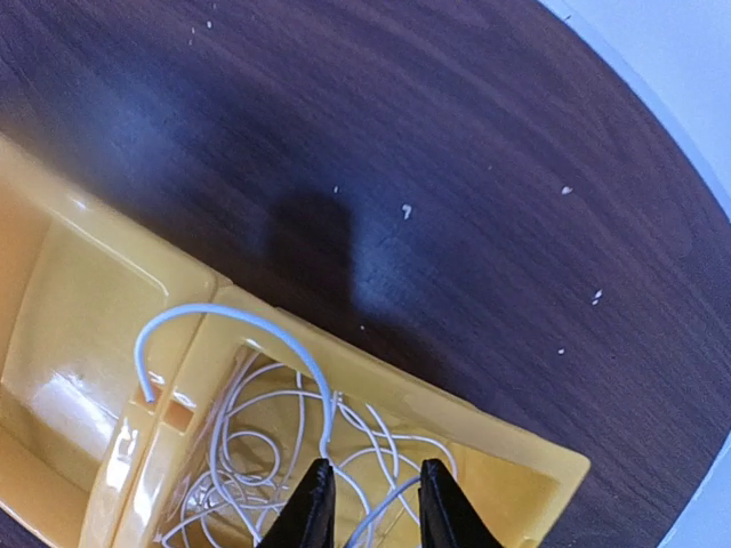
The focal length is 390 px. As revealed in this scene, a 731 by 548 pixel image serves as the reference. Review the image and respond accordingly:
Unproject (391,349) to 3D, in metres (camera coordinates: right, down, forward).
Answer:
(0.009, 0.034, 0.168)

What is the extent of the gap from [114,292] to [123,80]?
10.5 cm

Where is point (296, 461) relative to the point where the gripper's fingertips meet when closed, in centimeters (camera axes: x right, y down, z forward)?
(-3.6, 3.2, 6.9)

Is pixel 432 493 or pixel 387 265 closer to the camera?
pixel 432 493

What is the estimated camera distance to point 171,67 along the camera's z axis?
0.504 ft

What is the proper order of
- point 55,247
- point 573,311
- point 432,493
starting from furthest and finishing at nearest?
point 573,311
point 55,247
point 432,493

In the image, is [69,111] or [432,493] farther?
[69,111]

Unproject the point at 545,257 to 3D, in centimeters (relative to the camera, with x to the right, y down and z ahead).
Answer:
(8.6, -0.7, 17.9)

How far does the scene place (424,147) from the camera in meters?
0.170

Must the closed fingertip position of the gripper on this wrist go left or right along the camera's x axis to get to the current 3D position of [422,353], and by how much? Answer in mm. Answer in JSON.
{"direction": "right", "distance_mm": 21}

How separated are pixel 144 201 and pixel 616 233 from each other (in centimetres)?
24.1

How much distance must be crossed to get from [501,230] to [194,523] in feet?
0.688

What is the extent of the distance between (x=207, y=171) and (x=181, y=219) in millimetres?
24

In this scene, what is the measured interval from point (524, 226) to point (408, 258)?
0.061m

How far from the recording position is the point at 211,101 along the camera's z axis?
0.157 meters

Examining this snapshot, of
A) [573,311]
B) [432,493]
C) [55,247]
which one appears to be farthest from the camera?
[573,311]

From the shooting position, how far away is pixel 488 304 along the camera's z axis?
0.573 feet

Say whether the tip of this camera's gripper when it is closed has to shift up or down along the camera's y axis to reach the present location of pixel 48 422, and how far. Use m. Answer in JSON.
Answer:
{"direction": "down", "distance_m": 0.024}

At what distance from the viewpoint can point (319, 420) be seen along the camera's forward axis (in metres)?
0.163

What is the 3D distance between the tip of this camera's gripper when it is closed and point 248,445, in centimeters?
9.0

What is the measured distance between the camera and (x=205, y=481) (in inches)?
5.95

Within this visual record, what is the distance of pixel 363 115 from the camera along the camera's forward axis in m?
0.166

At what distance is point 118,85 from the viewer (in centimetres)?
14.9

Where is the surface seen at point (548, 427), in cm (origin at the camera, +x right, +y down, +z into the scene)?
(9.5, 8.3, 18.0)

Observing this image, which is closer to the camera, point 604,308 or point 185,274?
point 185,274

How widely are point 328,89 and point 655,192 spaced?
200 millimetres

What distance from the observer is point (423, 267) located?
6.70 inches
